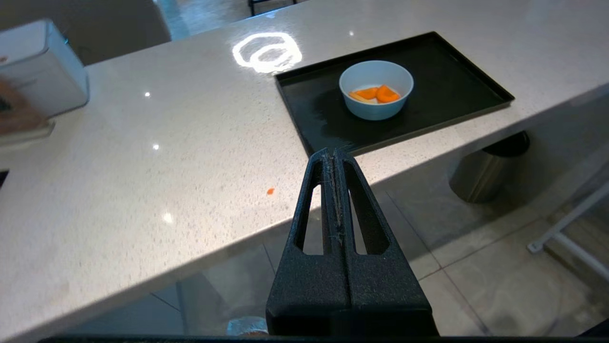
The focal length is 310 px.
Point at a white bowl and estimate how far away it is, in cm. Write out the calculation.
Position in the image: (368, 74)
Opposite edges: (344, 100), (411, 76)
Size in the image = sqrt((411 - 344)^2 + (100 - 76)^2) = 71 px
True size ≈ 12.2 cm
Distance from the camera = focal length * true size / size in the image = 310 * 12.2 / 71 = 53.3 cm
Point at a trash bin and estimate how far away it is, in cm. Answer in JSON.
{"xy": [485, 168], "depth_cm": 118.4}
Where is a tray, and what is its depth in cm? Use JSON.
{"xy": [455, 94], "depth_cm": 56.4}
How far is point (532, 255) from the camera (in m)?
1.184
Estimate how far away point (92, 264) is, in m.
0.421
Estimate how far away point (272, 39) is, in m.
0.739
